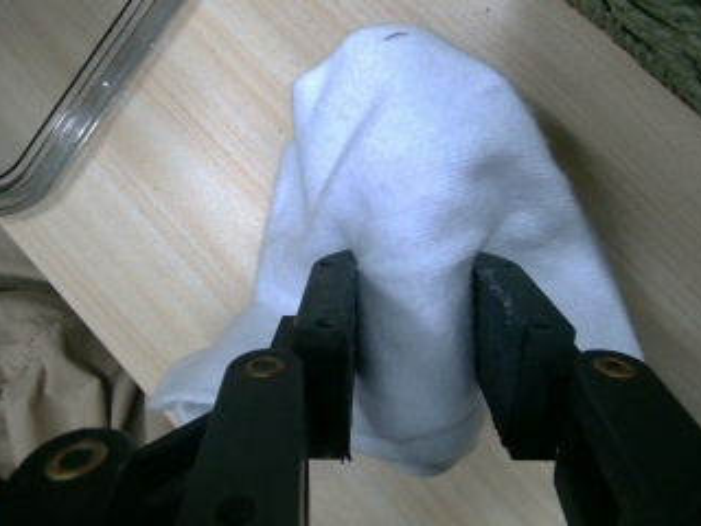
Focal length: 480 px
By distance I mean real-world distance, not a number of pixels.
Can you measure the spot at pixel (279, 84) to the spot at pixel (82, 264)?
Looks like 92 millimetres.
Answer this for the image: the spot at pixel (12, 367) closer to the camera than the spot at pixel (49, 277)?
No.
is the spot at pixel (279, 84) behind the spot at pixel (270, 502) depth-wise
Yes.
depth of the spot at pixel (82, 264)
167 millimetres.
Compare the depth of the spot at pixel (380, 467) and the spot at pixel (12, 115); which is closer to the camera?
That would be the spot at pixel (380, 467).
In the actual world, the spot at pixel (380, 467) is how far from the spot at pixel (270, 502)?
It comes to 107 millimetres.
